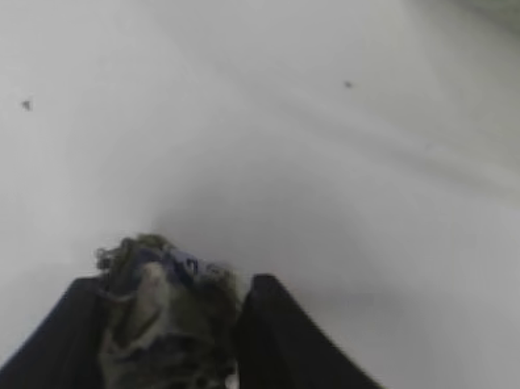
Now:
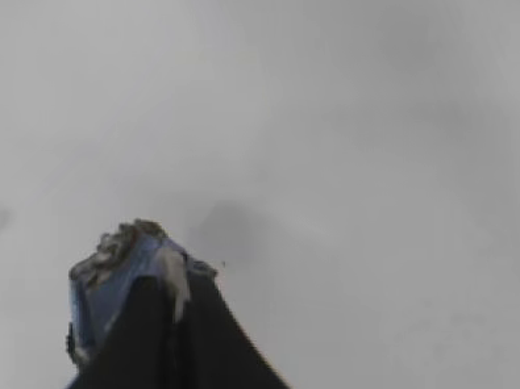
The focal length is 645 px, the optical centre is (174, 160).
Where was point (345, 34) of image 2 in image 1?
[269, 234]
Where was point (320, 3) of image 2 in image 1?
[236, 194]
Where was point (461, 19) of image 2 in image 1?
[411, 220]
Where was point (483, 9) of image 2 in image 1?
[437, 210]
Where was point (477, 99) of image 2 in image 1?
[441, 324]
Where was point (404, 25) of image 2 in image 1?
[342, 226]
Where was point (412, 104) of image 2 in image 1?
[360, 328]
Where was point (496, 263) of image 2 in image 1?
out of view
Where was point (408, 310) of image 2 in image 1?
out of view
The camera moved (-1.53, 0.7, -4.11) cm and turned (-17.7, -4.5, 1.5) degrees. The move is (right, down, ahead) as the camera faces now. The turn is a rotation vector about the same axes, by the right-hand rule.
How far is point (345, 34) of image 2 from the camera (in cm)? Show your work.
Same point in image 1: (269, 234)
Lens distortion: small
With the camera's turn undone = (269, 234) rotated by (17.7, 4.5, -1.5) degrees = (323, 29)
Shift in x = 323 - 345 = -22 px
Pixels from centre = 323 - 174 = 149 px
Depth = (focal length · move right - pixels from centre · move ahead) / shift = (645 · (-1.53) - 149 · (-4.11)) / (-22) = (-986.85 - (-612.39)) / (-22) = -374.46 / (-22) = 17.0 cm
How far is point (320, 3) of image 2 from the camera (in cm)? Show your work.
Same point in image 1: (236, 194)
Lens distortion: small
With the camera's turn undone = (236, 194) rotated by (17.7, 4.5, -1.5) degrees = (289, -12)
Shift in x = 289 - 320 = -31 px
Pixels from centre = 289 - 174 = 115 px
Depth = (focal length · move right - pixels from centre · move ahead) / shift = (645 · (-1.53) - 115 · (-4.11)) / (-31) = (-986.85 - (-472.65)) / (-31) = -514.2 / (-31) = 16.6 cm
